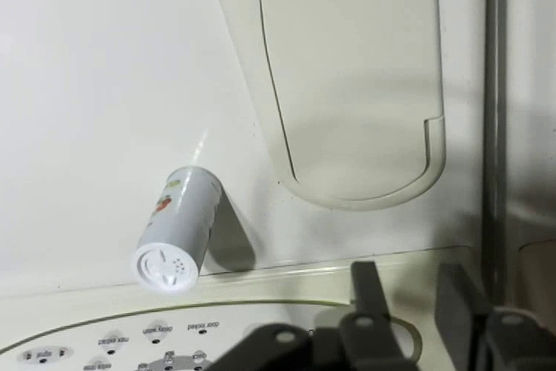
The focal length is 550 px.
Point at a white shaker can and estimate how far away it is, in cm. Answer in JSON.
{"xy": [175, 241], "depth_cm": 32.1}
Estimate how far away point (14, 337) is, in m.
0.444
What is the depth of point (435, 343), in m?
0.387
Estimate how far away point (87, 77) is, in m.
0.349
